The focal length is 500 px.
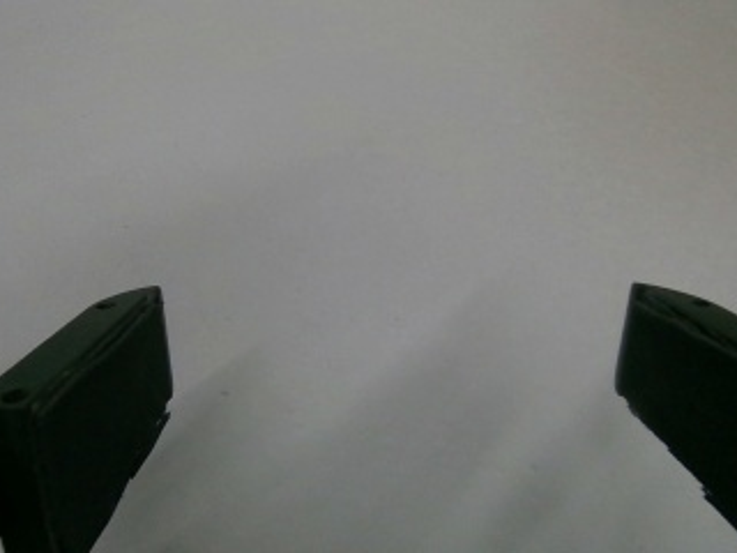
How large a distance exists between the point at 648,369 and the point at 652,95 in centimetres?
16.5

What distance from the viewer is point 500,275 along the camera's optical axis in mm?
145

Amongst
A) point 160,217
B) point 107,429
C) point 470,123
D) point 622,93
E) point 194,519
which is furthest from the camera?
point 622,93

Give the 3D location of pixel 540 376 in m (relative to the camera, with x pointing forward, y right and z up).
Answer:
(0.128, 0.043, -0.025)

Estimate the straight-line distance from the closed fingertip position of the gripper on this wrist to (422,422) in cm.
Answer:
2.8

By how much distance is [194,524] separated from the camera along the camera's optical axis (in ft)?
0.33

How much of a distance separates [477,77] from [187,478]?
174 millimetres

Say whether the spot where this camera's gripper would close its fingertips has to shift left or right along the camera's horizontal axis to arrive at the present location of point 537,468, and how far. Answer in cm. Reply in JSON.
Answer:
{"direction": "right", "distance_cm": 3.5}

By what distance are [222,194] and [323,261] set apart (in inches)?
1.52

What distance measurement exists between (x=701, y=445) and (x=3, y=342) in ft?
0.47

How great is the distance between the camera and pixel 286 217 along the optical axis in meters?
0.15

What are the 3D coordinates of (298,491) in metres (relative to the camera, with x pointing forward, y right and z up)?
(0.106, -0.015, -0.046)

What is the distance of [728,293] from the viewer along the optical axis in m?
0.15

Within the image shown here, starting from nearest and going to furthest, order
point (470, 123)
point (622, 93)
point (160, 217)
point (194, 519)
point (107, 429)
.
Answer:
point (107, 429), point (194, 519), point (160, 217), point (470, 123), point (622, 93)

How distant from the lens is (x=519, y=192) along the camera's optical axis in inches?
6.50

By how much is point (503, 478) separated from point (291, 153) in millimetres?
113

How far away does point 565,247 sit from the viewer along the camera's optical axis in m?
0.15

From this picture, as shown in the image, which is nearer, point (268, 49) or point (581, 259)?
point (581, 259)

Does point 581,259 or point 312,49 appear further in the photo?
point 312,49

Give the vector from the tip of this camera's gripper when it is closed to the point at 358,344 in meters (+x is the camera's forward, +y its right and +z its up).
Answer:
(0.013, -0.006, -0.010)

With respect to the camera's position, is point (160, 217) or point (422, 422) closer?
point (422, 422)

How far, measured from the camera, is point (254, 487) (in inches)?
4.12

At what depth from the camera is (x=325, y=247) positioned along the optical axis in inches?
5.61

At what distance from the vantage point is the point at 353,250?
14.3 cm

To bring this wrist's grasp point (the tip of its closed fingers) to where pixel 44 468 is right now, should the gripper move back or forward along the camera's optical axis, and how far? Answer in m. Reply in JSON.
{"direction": "back", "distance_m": 0.058}

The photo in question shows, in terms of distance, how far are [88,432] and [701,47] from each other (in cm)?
28.2

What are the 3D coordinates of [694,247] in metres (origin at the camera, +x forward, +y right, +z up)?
(0.161, 0.102, 0.009)
